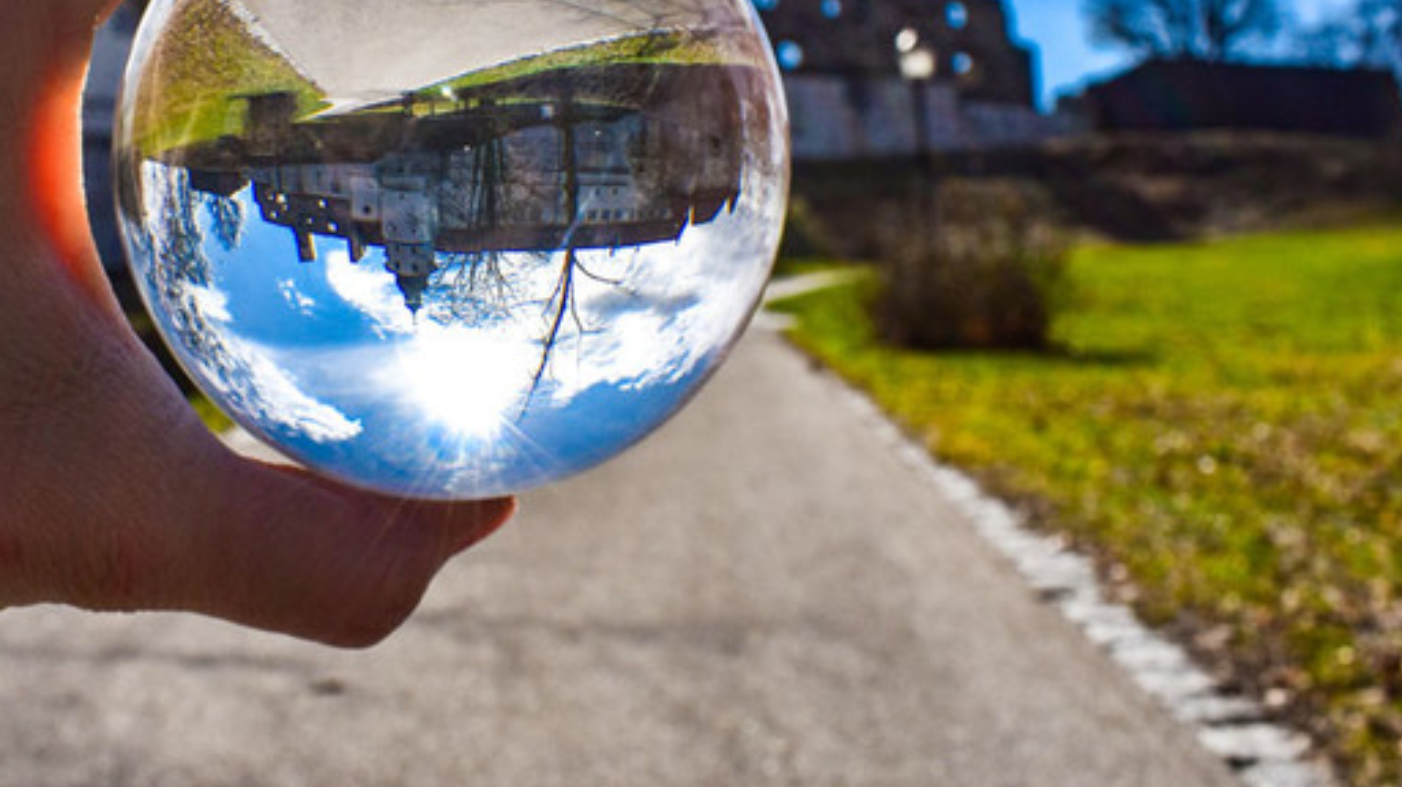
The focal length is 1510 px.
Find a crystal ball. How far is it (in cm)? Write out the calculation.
Pixel: (452, 162)
Edge pixels: (146, 293), (758, 31)
Apparent size = sqrt((758 - 146)^2 + (293 - 31)^2) = 666 px
Actual size ≈ 7.9 cm
Depth = focal length * actual size / apparent size = 1510 * 7.9 / 666 = 17.9 cm
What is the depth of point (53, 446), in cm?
16.8
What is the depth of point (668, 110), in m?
0.179
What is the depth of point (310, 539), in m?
0.182
